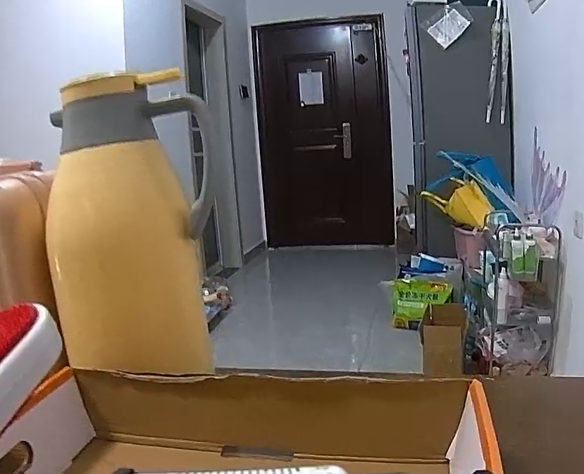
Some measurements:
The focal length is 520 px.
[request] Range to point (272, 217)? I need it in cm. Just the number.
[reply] 487.9
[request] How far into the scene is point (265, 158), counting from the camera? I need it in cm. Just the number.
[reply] 482.0
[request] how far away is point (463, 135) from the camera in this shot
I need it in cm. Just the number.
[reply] 277.6
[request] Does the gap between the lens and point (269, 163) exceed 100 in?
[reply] yes
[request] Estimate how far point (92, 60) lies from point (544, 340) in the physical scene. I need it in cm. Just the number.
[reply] 260.7
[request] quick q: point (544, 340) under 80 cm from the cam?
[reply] no
